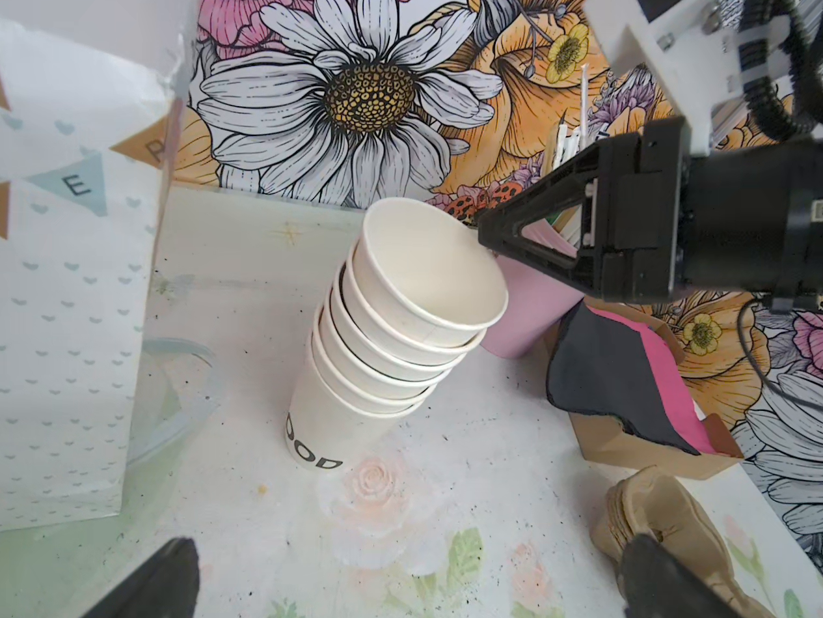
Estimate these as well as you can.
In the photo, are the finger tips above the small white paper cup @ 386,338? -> No.
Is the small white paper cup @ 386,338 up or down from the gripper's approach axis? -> It's down in the gripper's frame.
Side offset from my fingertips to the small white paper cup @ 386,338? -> Estimate: 16 mm left.
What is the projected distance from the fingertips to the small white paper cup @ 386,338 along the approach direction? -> Something like 148 mm.
